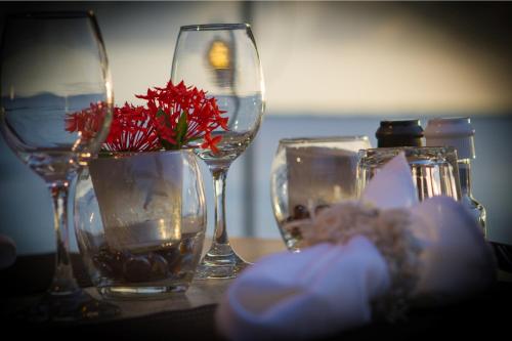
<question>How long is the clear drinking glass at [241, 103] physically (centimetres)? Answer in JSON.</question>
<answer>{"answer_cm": 19.8}</answer>
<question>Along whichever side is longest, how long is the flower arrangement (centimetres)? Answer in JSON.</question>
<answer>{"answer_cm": 11.2}</answer>
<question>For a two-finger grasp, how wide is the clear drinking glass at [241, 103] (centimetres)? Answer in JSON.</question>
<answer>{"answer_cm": 7.3}</answer>
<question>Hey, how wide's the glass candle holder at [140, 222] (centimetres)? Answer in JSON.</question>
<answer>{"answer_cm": 8.7}</answer>
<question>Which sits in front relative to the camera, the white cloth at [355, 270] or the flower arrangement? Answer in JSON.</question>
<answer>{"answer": "white cloth"}</answer>
